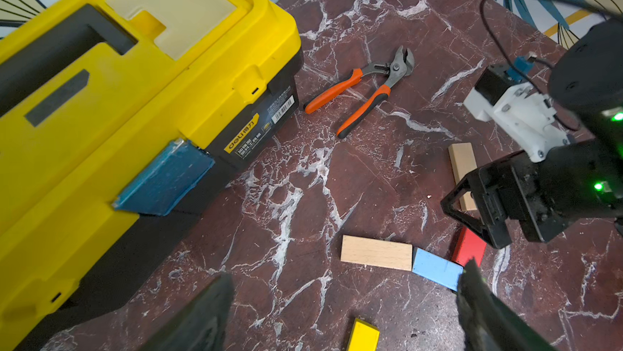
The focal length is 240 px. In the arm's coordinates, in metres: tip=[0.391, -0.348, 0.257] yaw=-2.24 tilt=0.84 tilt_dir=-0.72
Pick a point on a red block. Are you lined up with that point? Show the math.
Red block: pixel (470, 247)
Where the gripper would land if it went straight down: (334, 258)
Error right in the image ≈ 0.175 m
Error up in the image ≈ 0.011 m
Image right, in the arm's axes = (cos(yaw), sin(yaw)) = (cos(-2.24), sin(-2.24)) = (-0.620, -0.784)
Image up, in the arm's axes = (-sin(yaw), cos(yaw)) = (0.784, -0.620)
Move = error right × image right + error up × image up = 0.175 × (-0.620, -0.784) + 0.011 × (0.784, -0.620) = (-0.100, -0.144) m
New position = tip + move = (0.391, -0.348) + (-0.100, -0.144) = (0.291, -0.492) m
Distance to move = √((-0.100)² + (-0.144)²) = 0.175 m
Lined up (within 0.02 m)? 0.175 ≥ 0.02, so no
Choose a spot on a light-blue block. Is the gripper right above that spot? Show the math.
Light-blue block: pixel (431, 267)
Where the gripper would land if it went straight down: (334, 258)
Error right in the image ≈ 0.121 m
Error up in the image ≈ -0.010 m
Image right, in the arm's axes = (cos(yaw), sin(yaw)) = (cos(-2.24), sin(-2.24)) = (-0.620, -0.784)
Image up, in the arm's axes = (-sin(yaw), cos(yaw)) = (0.784, -0.620)
Move = error right × image right + error up × image up = 0.121 × (-0.620, -0.784) + (-0.010) × (0.784, -0.620) = (-0.083, -0.089) m
New position = tip + move = (0.391, -0.348) + (-0.083, -0.089) = (0.308, -0.437) m
Distance to move = √((-0.083)² + (-0.089)²) = 0.122 m
Lined up (within 0.02 m)? 0.122 ≥ 0.02, so no
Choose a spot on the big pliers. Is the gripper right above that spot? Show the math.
Big pliers: pixel (400, 68)
Where the gripper would land if it went straight down: (334, 258)
Error right in the image ≈ 0.105 m
Error up in the image ≈ 0.267 m
Image right, in the arm's axes = (cos(yaw), sin(yaw)) = (cos(-2.24), sin(-2.24)) = (-0.620, -0.784)
Image up, in the arm's axes = (-sin(yaw), cos(yaw)) = (0.784, -0.620)
Move = error right × image right + error up × image up = 0.105 × (-0.620, -0.784) + 0.267 × (0.784, -0.620) = (0.144, -0.248) m
New position = tip + move = (0.391, -0.348) + (0.144, -0.248) = (0.535, -0.596) m
Distance to move = √(0.144² + (-0.248)²) = 0.287 m
Lined up (within 0.02 m)? 0.287 ≥ 0.02, so no
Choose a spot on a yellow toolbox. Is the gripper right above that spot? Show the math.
Yellow toolbox: pixel (147, 88)
Where the gripper would land if it went straight down: (334, 258)
Error right in the image ≈ -0.146 m
Error up in the image ≈ 0.119 m
Image right, in the arm's axes = (cos(yaw), sin(yaw)) = (cos(-2.24), sin(-2.24)) = (-0.620, -0.784)
Image up, in the arm's axes = (-sin(yaw), cos(yaw)) = (0.784, -0.620)
Move = error right × image right + error up × image up = -0.146 × (-0.620, -0.784) + 0.119 × (0.784, -0.620) = (0.184, 0.041) m
New position = tip + move = (0.391, -0.348) + (0.184, 0.041) = (0.575, -0.307) m
Distance to move = √(0.184² + 0.041²) = 0.189 m
Lined up (within 0.02 m)? 0.189 ≥ 0.02, so no
